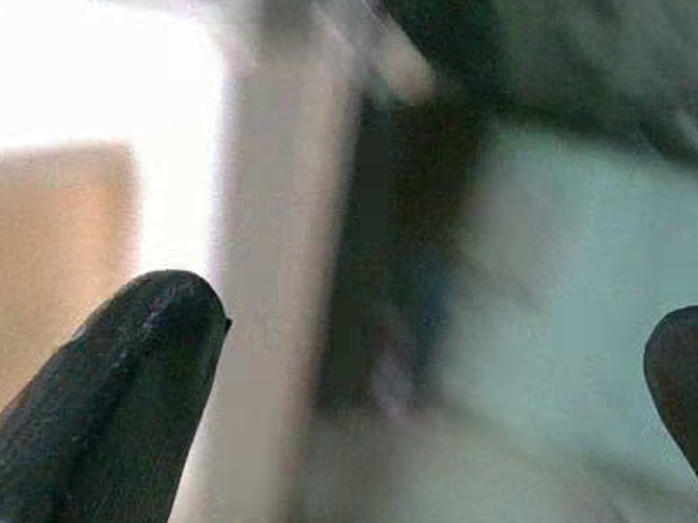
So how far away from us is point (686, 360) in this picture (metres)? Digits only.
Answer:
0.089
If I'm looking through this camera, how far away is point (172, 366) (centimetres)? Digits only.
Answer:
8.5
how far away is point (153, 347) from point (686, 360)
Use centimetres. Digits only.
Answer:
6.7
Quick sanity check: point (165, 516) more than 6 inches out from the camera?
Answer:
No
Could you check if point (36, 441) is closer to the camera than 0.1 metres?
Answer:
Yes
